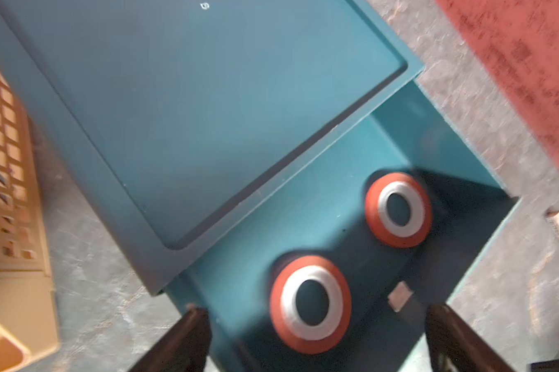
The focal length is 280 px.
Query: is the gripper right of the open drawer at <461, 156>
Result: no
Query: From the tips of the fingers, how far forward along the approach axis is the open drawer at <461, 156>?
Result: around 11.0 cm
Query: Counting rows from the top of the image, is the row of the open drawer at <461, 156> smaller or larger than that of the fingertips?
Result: smaller
